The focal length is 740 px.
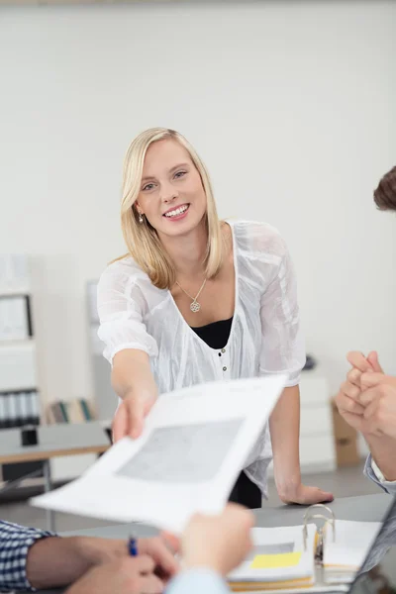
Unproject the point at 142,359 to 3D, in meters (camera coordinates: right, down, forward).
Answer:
(-0.11, 0.12, 1.41)

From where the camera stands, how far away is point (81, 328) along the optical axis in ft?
16.2

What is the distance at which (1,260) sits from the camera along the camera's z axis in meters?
4.49

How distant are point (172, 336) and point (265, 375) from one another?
277 mm

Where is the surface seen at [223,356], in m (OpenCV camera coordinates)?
(0.06, 0.15, 1.82)

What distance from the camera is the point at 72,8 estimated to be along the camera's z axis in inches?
194

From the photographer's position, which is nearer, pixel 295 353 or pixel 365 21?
pixel 295 353

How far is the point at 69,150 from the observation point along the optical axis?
4930mm

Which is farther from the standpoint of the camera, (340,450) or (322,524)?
(340,450)

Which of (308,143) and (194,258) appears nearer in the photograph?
(194,258)

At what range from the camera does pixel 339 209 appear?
5211 mm

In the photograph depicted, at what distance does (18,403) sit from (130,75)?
2276 millimetres

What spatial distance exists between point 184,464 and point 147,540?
31 centimetres

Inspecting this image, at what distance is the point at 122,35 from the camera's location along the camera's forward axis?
16.4 feet

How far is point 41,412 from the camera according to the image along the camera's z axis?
4676 millimetres

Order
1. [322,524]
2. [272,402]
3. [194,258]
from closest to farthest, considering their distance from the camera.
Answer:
1. [272,402]
2. [322,524]
3. [194,258]

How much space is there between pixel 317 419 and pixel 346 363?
0.68 meters

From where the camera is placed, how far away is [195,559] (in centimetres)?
67

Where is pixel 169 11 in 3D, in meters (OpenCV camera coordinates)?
(-0.19, -1.93, 5.04)

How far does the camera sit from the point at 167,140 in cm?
173

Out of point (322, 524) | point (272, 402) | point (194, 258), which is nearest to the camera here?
point (272, 402)

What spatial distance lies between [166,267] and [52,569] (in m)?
0.84

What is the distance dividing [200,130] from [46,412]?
2141 mm
